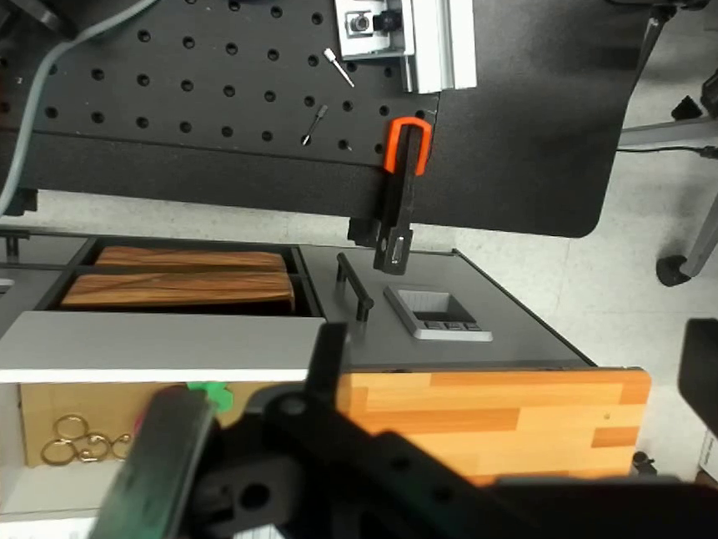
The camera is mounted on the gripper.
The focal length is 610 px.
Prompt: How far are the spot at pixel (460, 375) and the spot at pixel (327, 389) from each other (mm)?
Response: ~558 millimetres

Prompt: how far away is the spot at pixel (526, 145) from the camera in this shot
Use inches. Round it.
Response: ~18 inches

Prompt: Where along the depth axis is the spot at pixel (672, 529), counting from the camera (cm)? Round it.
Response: ~8 centimetres

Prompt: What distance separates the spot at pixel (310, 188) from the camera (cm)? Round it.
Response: ~44 centimetres

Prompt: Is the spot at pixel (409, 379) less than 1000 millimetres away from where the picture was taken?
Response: yes

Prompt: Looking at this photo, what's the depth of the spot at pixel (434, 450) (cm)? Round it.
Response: ~68 centimetres

